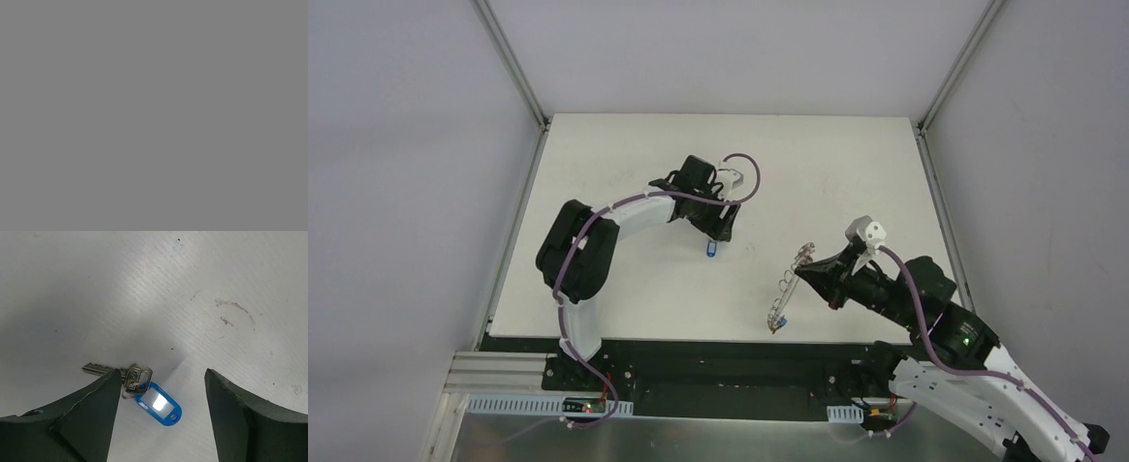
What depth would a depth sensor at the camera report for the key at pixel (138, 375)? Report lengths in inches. 6.7 inches
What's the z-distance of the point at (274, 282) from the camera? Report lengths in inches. 6.8 inches
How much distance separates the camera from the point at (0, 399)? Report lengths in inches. 6.1 inches
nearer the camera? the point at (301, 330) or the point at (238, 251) the point at (238, 251)
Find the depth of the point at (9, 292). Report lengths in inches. 5.5 inches
